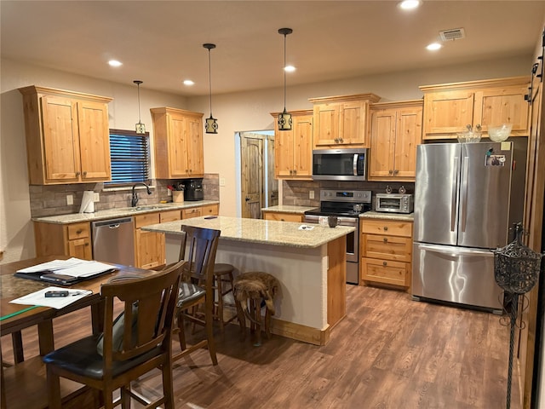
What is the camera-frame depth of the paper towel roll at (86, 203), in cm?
492.6
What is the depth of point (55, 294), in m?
1.94
